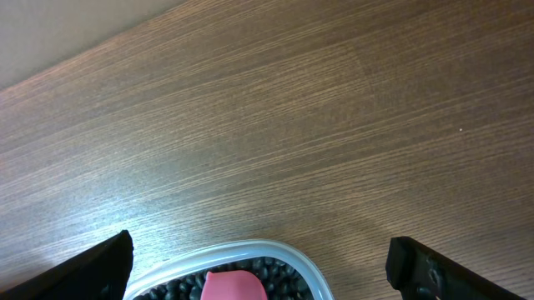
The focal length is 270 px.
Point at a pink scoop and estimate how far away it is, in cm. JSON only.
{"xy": [229, 286], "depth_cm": 18.4}
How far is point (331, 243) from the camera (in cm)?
23.4
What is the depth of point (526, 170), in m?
0.211
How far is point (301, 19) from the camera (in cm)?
28.9
